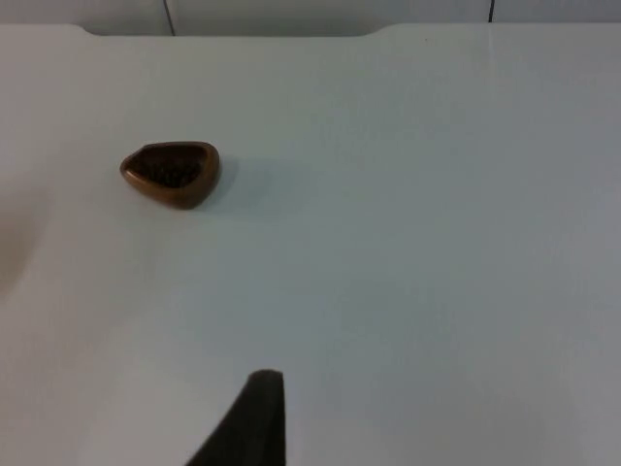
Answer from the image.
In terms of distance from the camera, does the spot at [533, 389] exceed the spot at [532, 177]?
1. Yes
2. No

2

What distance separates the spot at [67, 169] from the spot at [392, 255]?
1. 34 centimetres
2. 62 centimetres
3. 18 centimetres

1

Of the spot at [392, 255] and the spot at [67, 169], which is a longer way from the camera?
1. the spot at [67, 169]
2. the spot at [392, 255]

1

